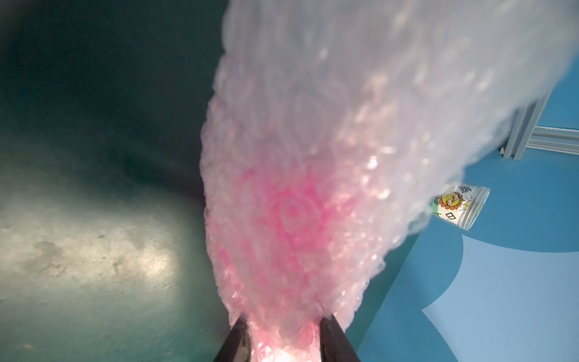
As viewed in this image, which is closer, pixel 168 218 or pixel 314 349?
pixel 314 349

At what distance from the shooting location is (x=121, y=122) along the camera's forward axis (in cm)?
8.6

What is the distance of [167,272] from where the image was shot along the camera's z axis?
0.403 feet

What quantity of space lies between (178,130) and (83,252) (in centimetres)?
6.8

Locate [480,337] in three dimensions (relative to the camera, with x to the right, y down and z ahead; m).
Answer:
(0.377, 0.275, 0.391)

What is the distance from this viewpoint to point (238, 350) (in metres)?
0.067

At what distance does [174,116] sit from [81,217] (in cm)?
5.7

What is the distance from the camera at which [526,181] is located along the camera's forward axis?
1.456ft

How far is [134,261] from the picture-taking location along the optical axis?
0.357 ft

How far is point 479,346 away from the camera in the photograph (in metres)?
0.388

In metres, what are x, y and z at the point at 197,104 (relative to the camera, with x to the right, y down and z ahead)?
(-0.045, -0.038, 0.101)

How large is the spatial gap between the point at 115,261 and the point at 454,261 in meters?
0.591

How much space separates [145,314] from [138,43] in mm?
136

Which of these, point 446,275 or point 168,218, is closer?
point 168,218

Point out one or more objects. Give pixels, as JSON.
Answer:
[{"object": "bubble wrap", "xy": [312, 125]}]

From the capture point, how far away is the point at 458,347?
1.317 feet

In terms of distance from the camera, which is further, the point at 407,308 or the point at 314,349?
the point at 407,308

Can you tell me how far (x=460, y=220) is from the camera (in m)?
0.355
